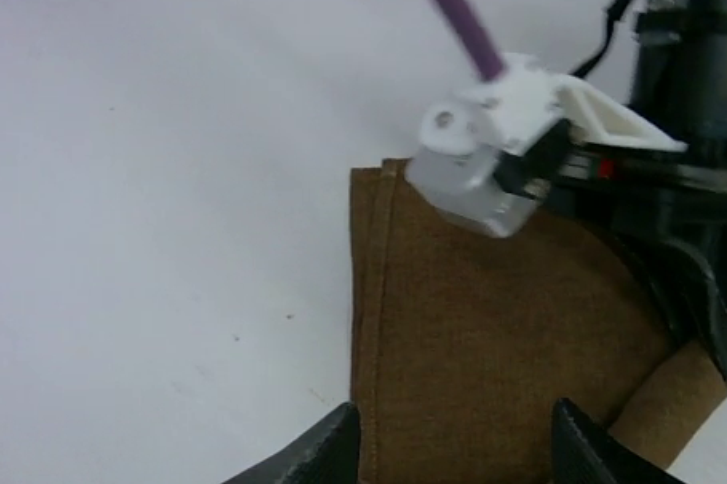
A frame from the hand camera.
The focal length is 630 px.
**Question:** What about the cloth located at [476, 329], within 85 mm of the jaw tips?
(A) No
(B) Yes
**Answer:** (A) No

